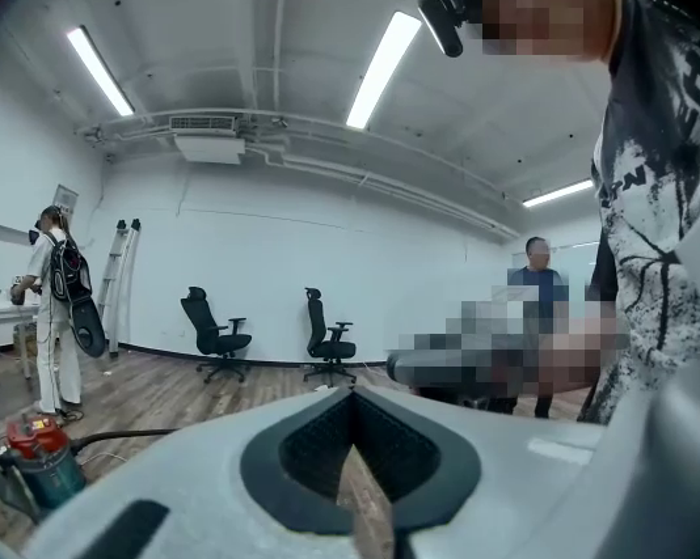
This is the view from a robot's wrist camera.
Point to the floor. Don't guess: give "missing" if it isn't shown. column 184, row 399
Can you estimate how far the point at column 341, row 276 is from the point at column 310, row 364? Reply in plain English. Straight-line distance, the point at column 310, row 364 to the point at column 341, row 276: 4.4 ft.
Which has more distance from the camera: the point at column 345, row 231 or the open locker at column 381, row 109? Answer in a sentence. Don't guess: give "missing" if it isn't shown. missing
